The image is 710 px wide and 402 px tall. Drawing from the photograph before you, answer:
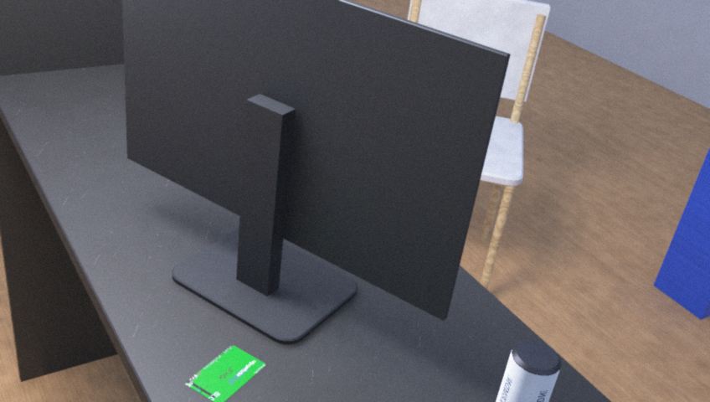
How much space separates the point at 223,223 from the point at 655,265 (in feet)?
6.639

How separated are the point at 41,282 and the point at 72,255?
80.5 cm

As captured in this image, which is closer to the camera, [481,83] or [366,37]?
[481,83]

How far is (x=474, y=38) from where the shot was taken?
2.433 meters

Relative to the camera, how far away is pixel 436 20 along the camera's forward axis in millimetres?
2426

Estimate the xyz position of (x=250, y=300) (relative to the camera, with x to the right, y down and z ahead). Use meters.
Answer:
(-0.139, 0.132, 1.035)

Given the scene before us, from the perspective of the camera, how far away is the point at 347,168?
3.004ft

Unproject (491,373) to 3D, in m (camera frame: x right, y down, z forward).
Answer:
(0.174, 0.218, 0.988)

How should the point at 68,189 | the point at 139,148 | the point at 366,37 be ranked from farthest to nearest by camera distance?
the point at 68,189 > the point at 139,148 > the point at 366,37

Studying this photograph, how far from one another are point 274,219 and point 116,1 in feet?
2.740

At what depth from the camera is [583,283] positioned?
2615 mm

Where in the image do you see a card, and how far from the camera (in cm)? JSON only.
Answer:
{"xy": [225, 374], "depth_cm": 92.6}

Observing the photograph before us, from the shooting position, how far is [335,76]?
87.4 cm

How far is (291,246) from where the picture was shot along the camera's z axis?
116.8 cm

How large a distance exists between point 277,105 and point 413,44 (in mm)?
202

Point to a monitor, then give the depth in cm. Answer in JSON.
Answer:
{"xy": [312, 148], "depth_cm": 93.4}

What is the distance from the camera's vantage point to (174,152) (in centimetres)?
108.3

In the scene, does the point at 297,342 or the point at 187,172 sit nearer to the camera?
the point at 297,342

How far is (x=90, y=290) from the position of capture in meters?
1.046
